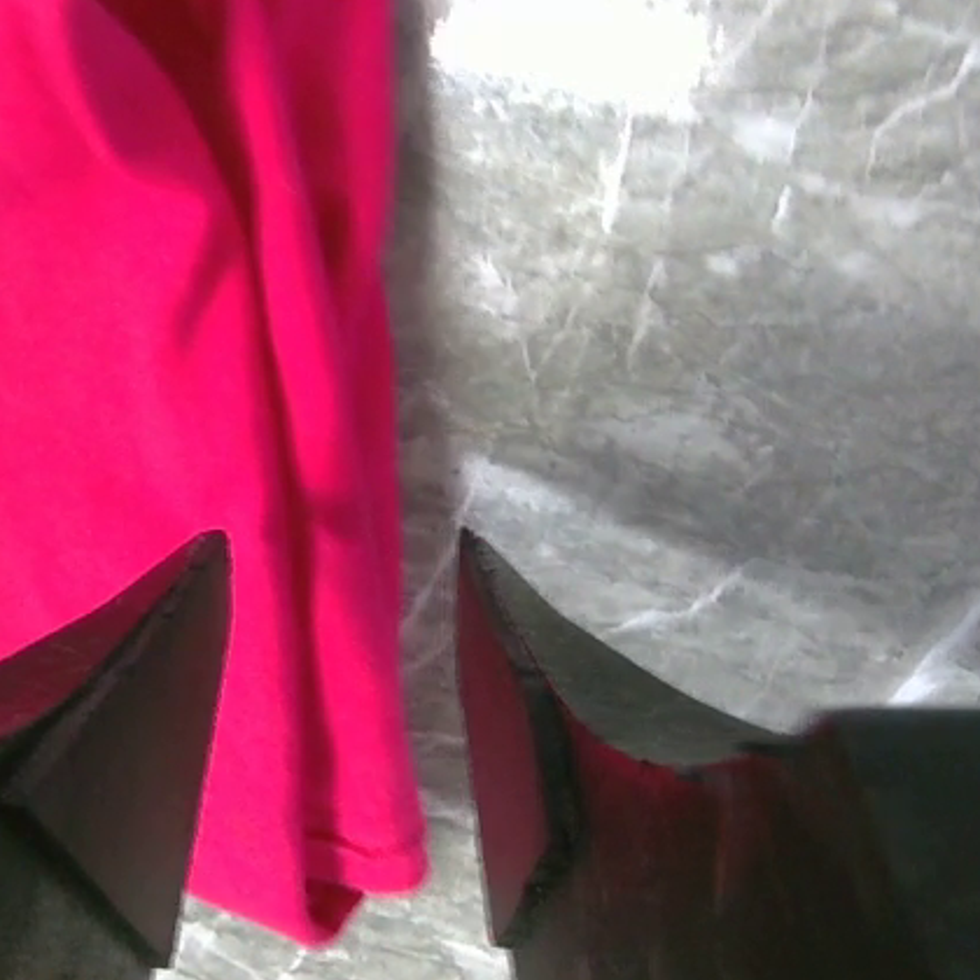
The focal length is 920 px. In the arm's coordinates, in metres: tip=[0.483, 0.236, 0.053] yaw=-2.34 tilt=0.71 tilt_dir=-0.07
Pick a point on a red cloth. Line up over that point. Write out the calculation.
Red cloth: pixel (3, 201)
Where the gripper would land: (390, 515)
Gap right in the image ≈ -0.073 m
Gap up in the image ≈ 0.053 m
Image right, in the arm's axes = (cos(yaw), sin(yaw)) = (cos(-2.34), sin(-2.34)) = (-0.696, -0.718)
Image up, in the arm's axes = (-sin(yaw), cos(yaw)) = (0.718, -0.696)
Move = gap right × image right + gap up × image up = -0.073 × (-0.696, -0.718) + 0.053 × (0.718, -0.696) = (0.089, 0.016) m
Target = tip + move = (0.483, 0.236) + (0.089, 0.016) = (0.572, 0.252) m
Length of the move = √(0.089² + 0.016²) = 0.090 m
Already lined up (within 0.02 m)? 0.090 ≥ 0.02, so no
